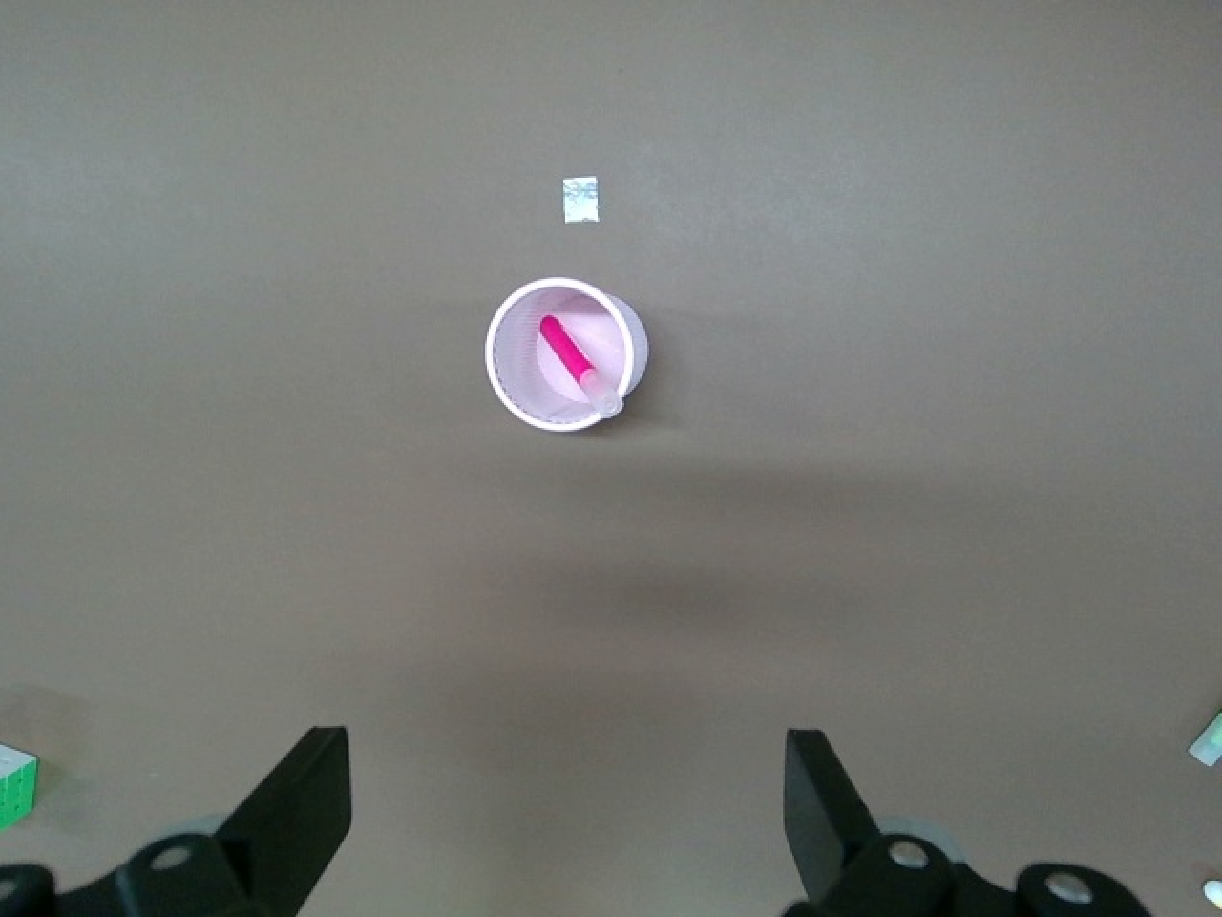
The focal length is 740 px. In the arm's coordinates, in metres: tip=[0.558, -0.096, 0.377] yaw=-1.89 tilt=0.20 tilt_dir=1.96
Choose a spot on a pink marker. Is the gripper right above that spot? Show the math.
Pink marker: at (604, 400)
Where the gripper would land: (683, 437)
Error right in the image ≈ -0.036 m
Error up in the image ≈ 0.043 m
Image right, in the arm's axes = (cos(yaw), sin(yaw)) = (cos(-1.89), sin(-1.89)) = (-0.314, -0.949)
Image up, in the arm's axes = (-sin(yaw), cos(yaw)) = (0.949, -0.314)
Move = error right * image right + error up * image up = -0.036 * (-0.314, -0.949) + 0.043 * (0.949, -0.314) = (0.052, 0.021) m
New position = tip + move = (0.558, -0.096) + (0.052, 0.021) = (0.610, -0.075) m
Distance to move = sqrt(0.052^2 + 0.021^2) = 0.056 m
Lined up (within 0.02 m)? 0.056 >= 0.02, so no
